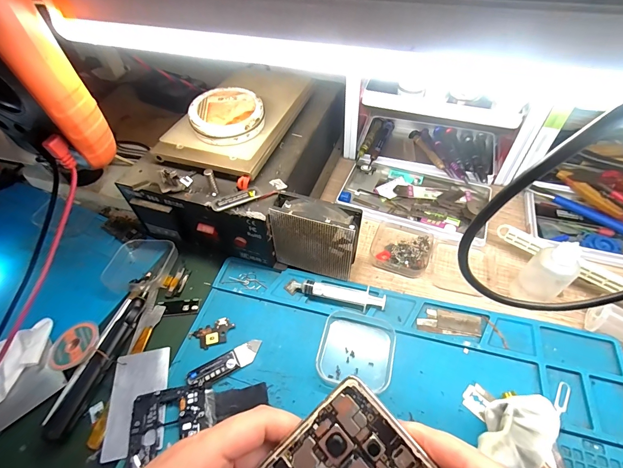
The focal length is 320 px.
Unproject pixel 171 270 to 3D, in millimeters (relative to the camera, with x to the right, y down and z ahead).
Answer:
(-150, 40, 347)

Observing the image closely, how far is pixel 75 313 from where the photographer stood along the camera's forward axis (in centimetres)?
32.3

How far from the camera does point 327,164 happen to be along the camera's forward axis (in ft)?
1.470

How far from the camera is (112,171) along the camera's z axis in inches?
17.13

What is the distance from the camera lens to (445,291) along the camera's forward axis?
33.0 centimetres

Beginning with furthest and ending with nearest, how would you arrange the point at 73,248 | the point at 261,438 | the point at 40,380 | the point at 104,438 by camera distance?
the point at 73,248, the point at 40,380, the point at 104,438, the point at 261,438

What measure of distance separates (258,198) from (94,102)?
14.1cm

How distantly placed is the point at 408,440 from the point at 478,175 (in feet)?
1.088

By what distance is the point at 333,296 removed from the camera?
0.313 m

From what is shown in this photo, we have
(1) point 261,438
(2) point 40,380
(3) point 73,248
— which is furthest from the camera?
(3) point 73,248

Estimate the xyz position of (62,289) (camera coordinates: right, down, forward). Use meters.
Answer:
(-0.265, 0.059, 0.343)

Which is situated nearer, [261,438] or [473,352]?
[261,438]

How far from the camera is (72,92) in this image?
21.8cm

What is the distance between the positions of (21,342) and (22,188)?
0.848ft

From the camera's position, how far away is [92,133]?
23.9cm

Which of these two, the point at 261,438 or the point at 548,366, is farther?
the point at 548,366

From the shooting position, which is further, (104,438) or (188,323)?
(188,323)

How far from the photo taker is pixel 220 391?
271 millimetres

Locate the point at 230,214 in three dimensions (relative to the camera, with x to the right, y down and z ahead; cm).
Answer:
(-7.3, -1.8, 29.0)

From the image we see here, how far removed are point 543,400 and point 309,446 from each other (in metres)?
0.194

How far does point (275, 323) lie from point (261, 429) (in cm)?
12.3

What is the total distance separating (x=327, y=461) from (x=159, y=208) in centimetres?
26.0

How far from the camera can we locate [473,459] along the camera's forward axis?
165mm
